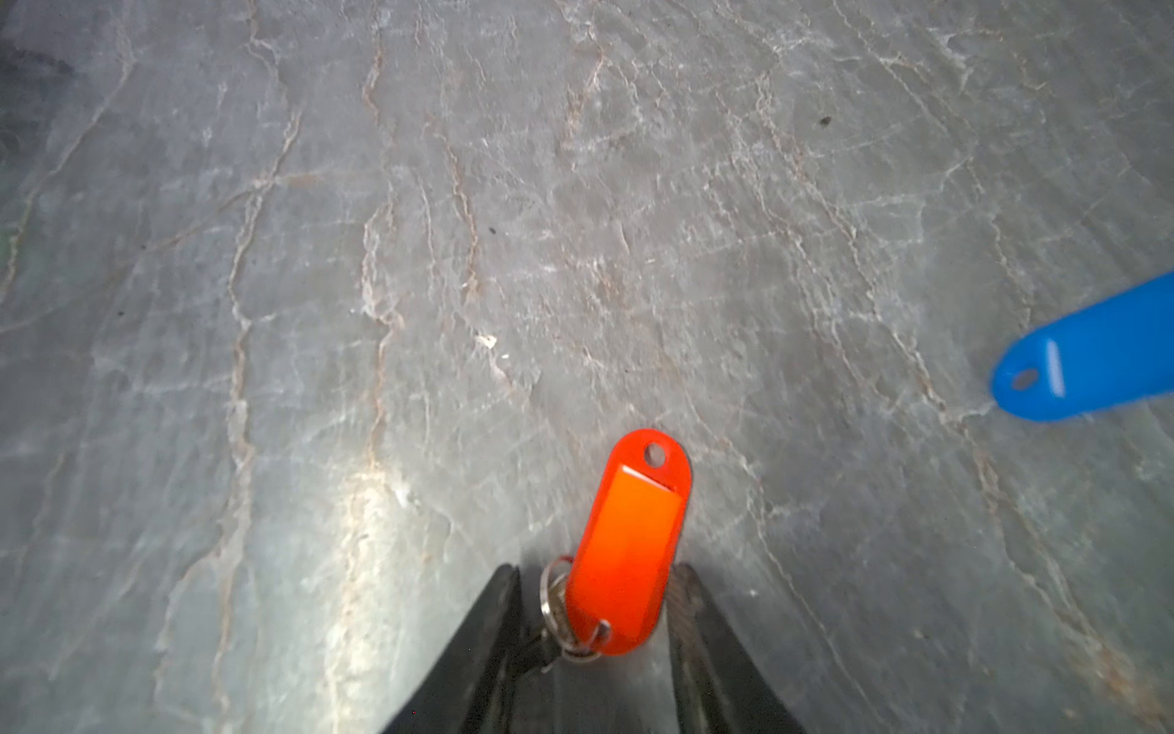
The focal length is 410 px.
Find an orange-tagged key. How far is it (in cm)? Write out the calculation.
Position in the image: (621, 564)
Endpoints: (585, 530), (674, 554)
Span in the image = sqrt((674 - 585)**2 + (554 - 530)**2) = 92 px
True span ~ 2.1 cm
Distance from the camera = focal length * true span / span in the image = 410 * 2.1 / 92 = 9.4 cm
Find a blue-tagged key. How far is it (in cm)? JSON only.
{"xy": [1061, 380], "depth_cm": 10.0}
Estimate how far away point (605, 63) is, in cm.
16.3
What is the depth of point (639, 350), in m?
0.121
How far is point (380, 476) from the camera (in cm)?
10.7
